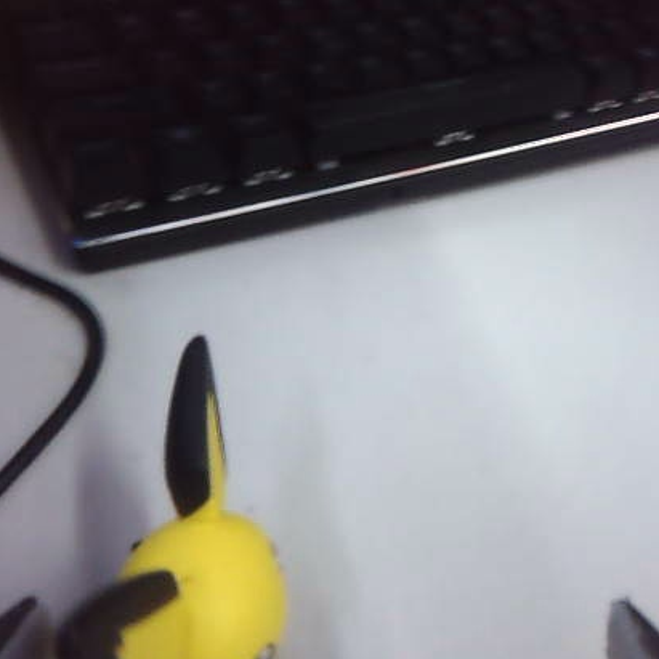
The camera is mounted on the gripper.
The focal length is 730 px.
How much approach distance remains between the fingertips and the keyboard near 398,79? 7.6 inches along the approach axis.
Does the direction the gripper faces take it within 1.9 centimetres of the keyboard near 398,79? No
